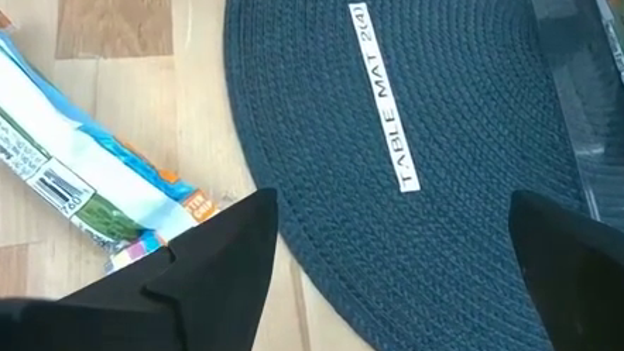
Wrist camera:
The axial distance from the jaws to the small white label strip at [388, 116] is 0.098m.
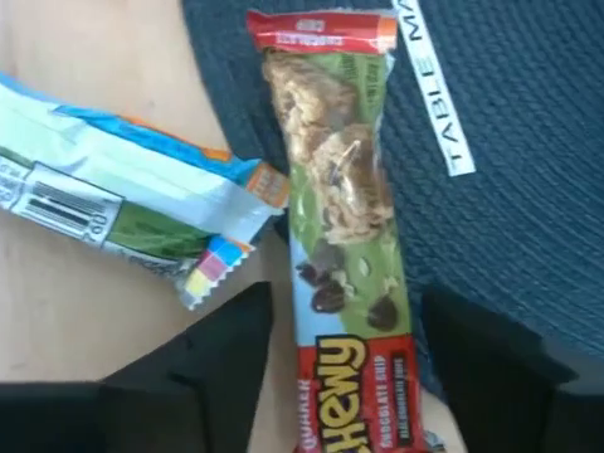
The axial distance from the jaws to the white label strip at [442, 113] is 0.032m.
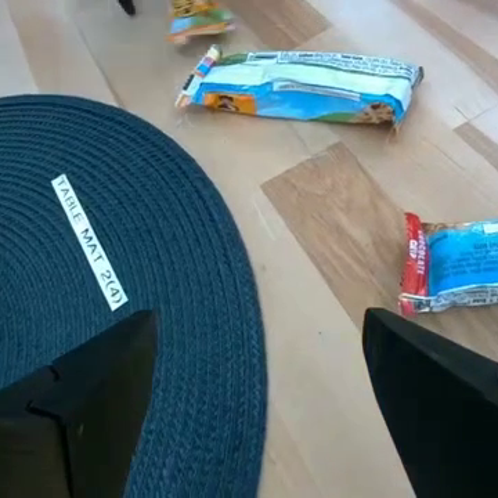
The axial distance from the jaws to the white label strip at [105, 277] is 0.103m.
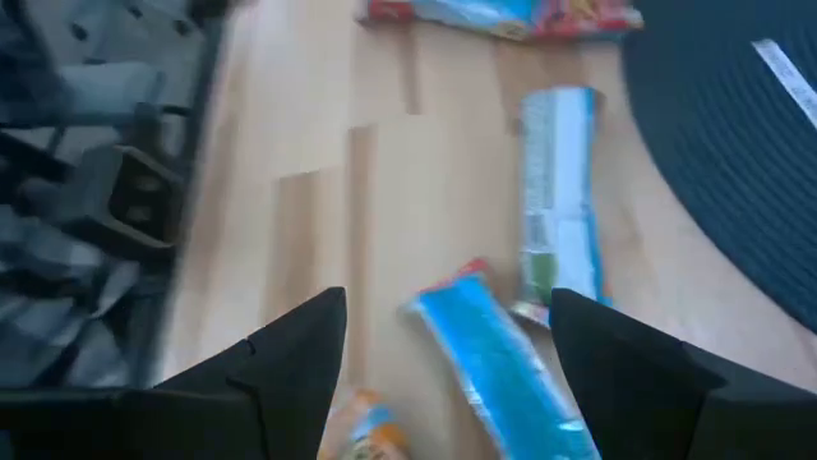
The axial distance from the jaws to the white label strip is 0.105m.
